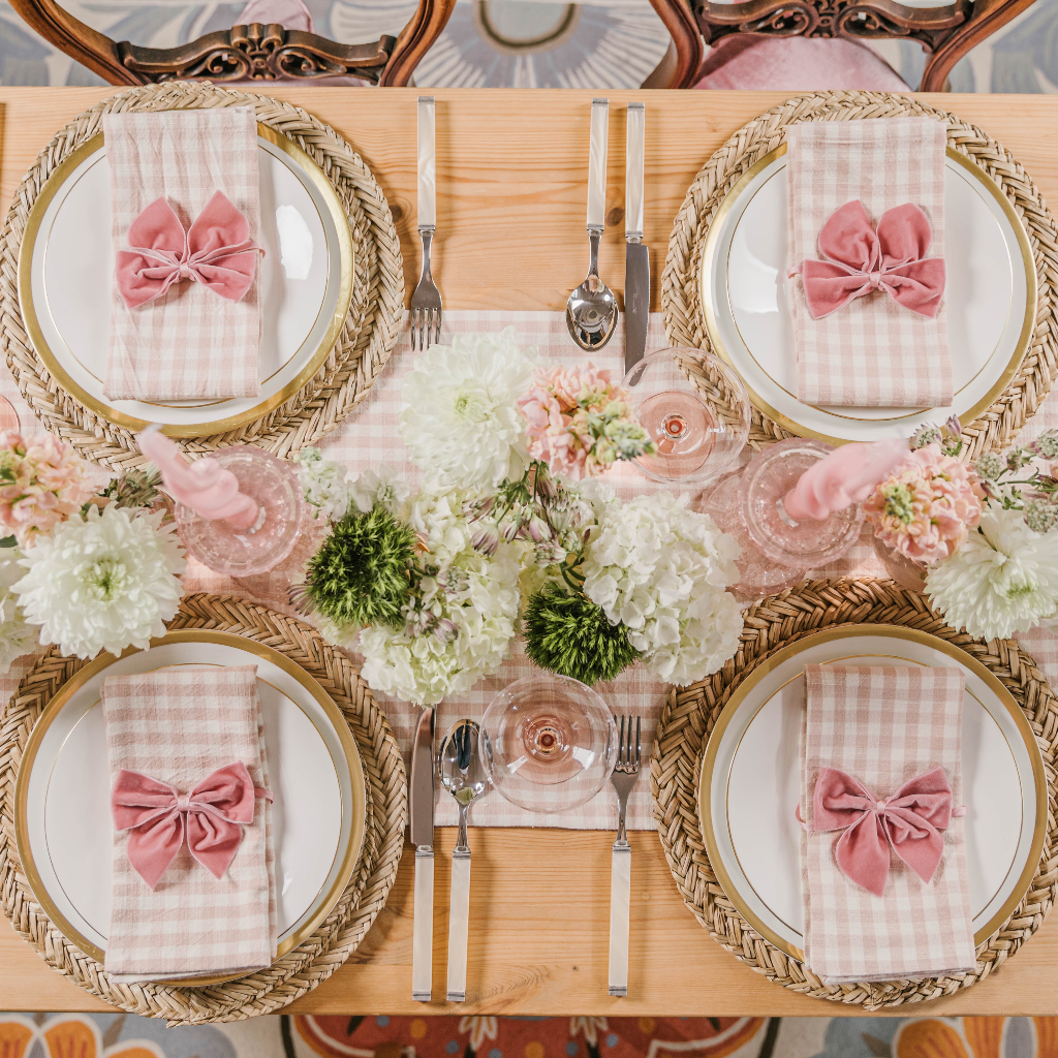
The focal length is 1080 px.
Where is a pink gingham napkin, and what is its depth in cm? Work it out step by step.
Position in the image: (187, 892)
Edge pixels: (185, 667), (193, 974)
Apparent size = √((193 - 185)² + (974 - 667)²) = 307 px
Actual size ≈ 23.7 cm
Distance = focal length × actual size / apparent size = 1080 × 23.7 / 307 = 83.4 cm
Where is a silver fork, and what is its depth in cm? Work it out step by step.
Position in the image: (622, 856)
Edge pixels: (616, 994), (628, 716)
Apparent size = √((628 - 616)² + (994 - 716)²) = 278 px
Actual size ≈ 22.0 cm
Distance = focal length × actual size / apparent size = 1080 × 22.0 / 278 = 85.5 cm
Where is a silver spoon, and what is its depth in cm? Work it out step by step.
Position in the image: (465, 794)
Edge pixels: (458, 1001), (463, 719)
Apparent size = √((463 - 458)² + (1001 - 719)²) = 282 px
Actual size ≈ 22.4 cm
Distance = focal length × actual size / apparent size = 1080 × 22.4 / 282 = 85.8 cm
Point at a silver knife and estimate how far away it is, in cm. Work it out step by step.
Position in the image: (424, 854)
Edge pixels: (422, 1001), (424, 709)
Apparent size = √((424 - 422)² + (1001 - 709)²) = 292 px
Actual size ≈ 23.0 cm
Distance = focal length × actual size / apparent size = 1080 × 23.0 / 292 = 85.1 cm
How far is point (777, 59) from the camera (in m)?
1.090
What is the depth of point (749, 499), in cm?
81.7
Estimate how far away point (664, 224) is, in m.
0.897
